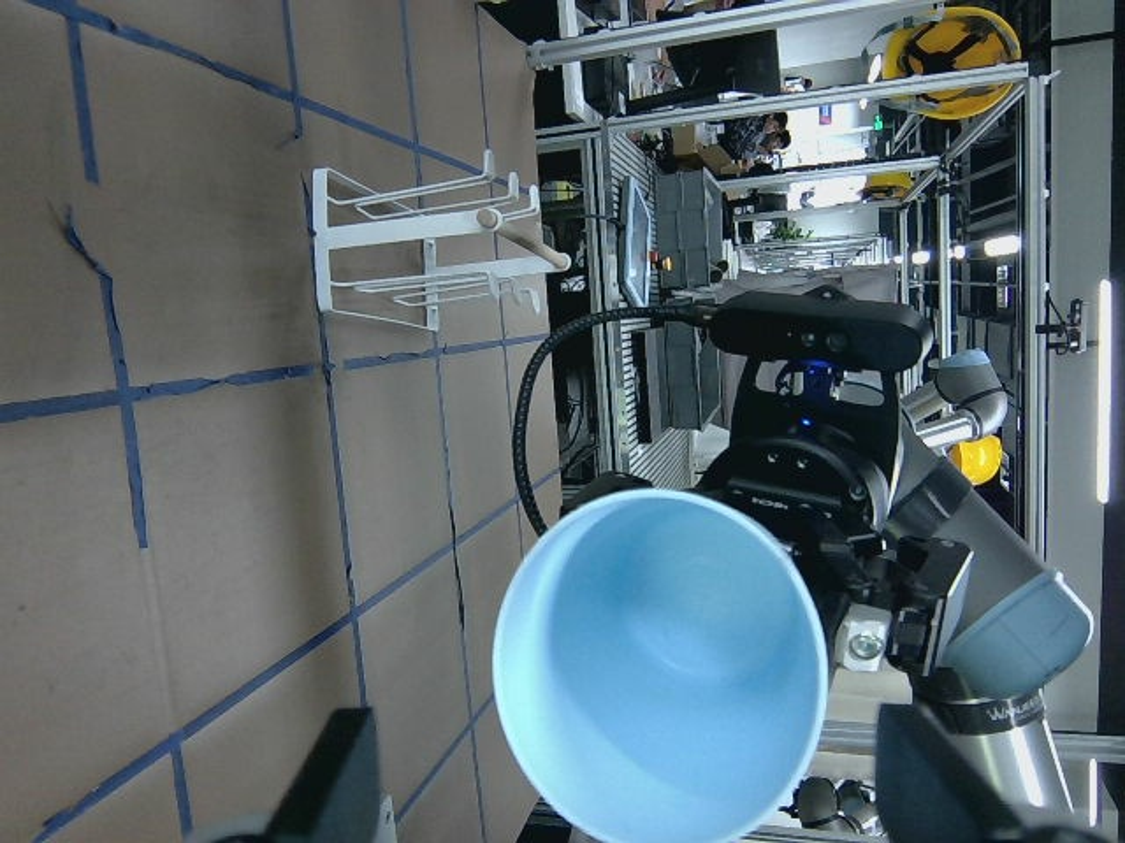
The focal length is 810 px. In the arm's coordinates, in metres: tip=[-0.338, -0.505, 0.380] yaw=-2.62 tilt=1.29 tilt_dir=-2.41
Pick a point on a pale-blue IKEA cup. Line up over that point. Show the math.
Pale-blue IKEA cup: at (661, 659)
Where the gripper would land: left of the image
Offset right in the image ≈ 0.087 m
Offset up in the image ≈ -0.006 m
Image right, in the arm's axes = (cos(yaw), sin(yaw)) = (cos(-2.62), sin(-2.62)) = (-0.867, -0.498)
Image up, in the arm's axes = (-sin(yaw), cos(yaw)) = (0.498, -0.867)
Move = offset right × image right + offset up × image up = 0.087 × (-0.867, -0.498) + (-0.006) × (0.498, -0.867) = (-0.078, -0.038) m
Goal = tip + move = (-0.338, -0.505) + (-0.078, -0.038) = (-0.416, -0.543) m
Length of the move = √((-0.078)² + (-0.038)²) = 0.087 m
Lined up before moving (within 0.02 m)? 0.087 ≥ 0.02, so no
